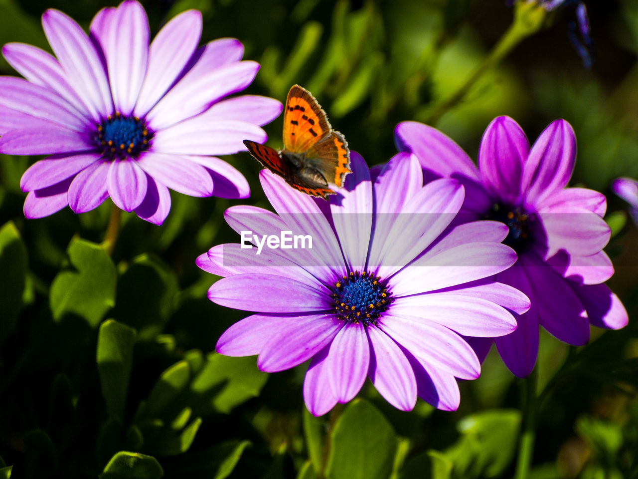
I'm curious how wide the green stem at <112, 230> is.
0.3 cm
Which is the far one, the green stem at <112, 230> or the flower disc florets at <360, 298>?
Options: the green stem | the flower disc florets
the green stem
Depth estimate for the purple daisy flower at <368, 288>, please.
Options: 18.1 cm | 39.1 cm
18.1 cm
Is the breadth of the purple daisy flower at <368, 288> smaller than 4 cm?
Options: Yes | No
No
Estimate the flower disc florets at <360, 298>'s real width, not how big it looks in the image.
1.2 cm
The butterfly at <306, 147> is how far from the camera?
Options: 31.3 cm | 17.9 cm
17.9 cm
